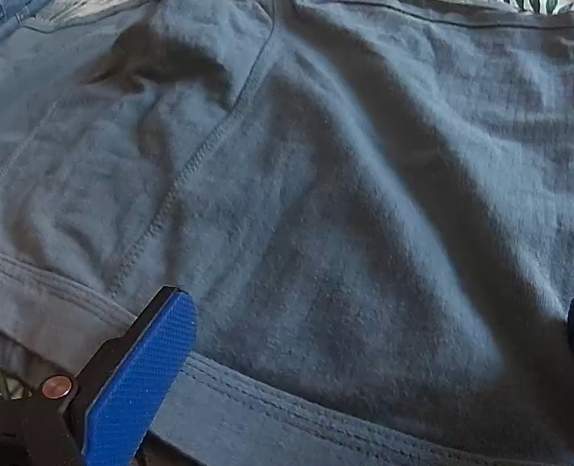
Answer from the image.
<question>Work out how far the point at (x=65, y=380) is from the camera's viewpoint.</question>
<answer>8.3cm</answer>
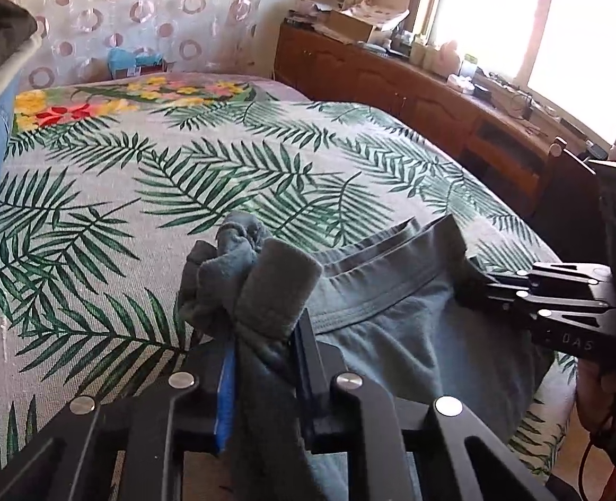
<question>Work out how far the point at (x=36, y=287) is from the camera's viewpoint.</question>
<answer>13.3cm</answer>
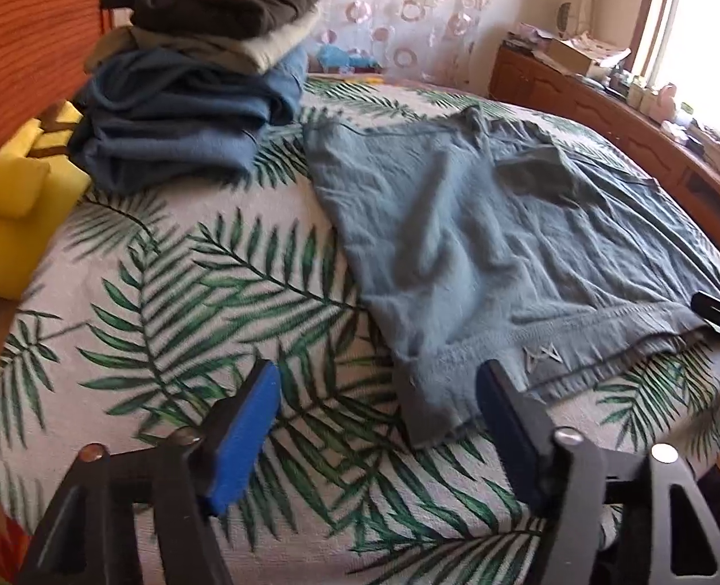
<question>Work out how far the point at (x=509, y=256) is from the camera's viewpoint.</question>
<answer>19.1cm</answer>
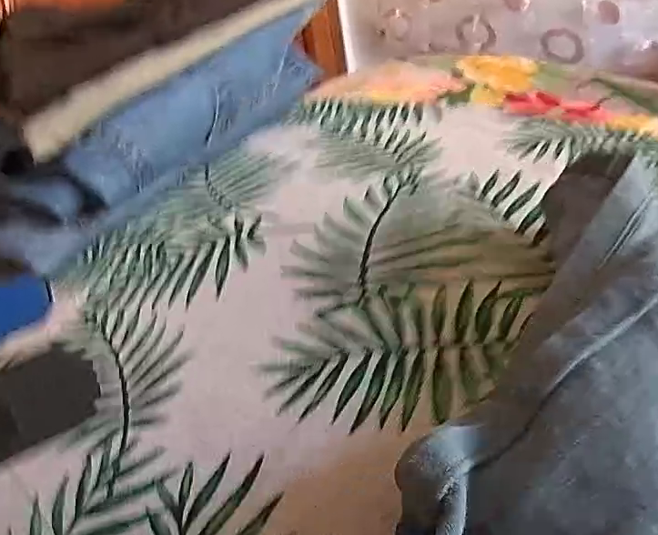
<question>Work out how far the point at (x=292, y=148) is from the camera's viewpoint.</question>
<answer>36.1cm</answer>
